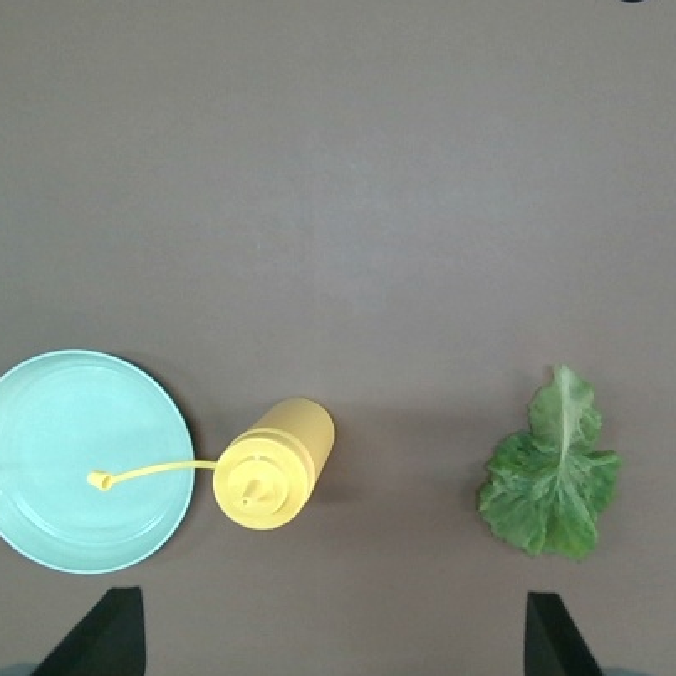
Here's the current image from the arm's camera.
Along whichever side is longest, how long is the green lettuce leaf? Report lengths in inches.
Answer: 6.2 inches
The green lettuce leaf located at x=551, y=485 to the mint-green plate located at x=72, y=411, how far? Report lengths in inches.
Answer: 16.7 inches
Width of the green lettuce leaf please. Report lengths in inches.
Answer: 4.2 inches
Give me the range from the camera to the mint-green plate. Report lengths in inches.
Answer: 22.5 inches
